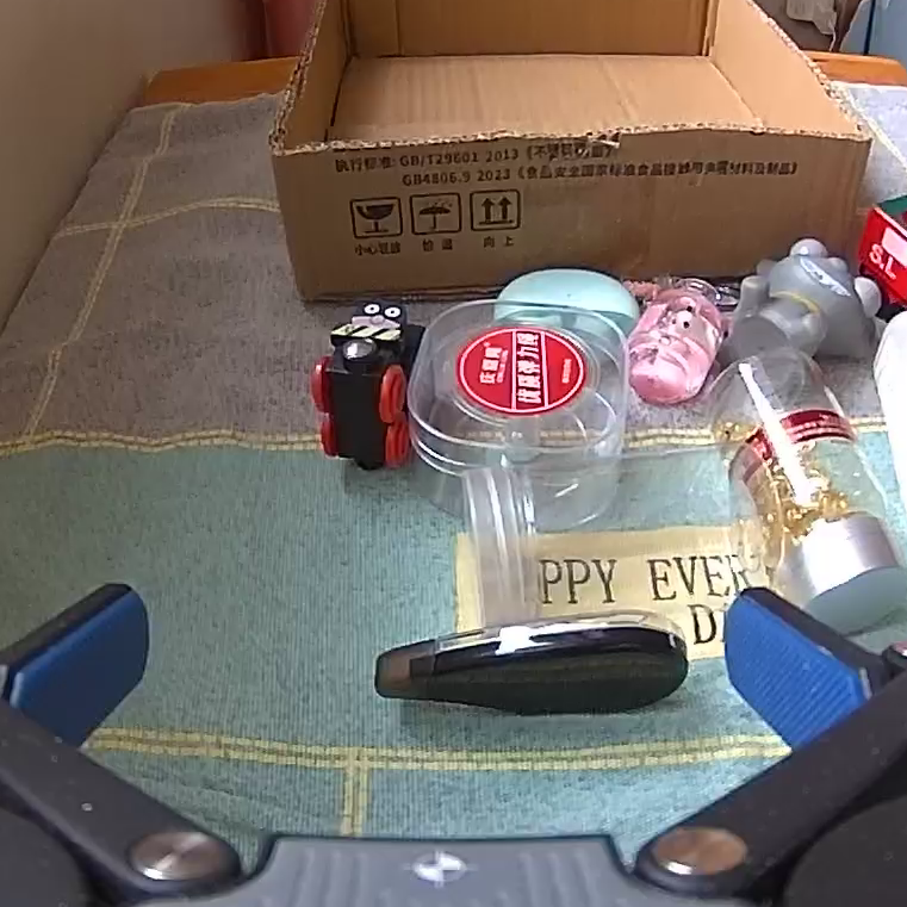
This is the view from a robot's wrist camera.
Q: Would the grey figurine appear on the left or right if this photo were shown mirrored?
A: left
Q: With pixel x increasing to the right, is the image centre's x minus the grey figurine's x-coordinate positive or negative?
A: negative
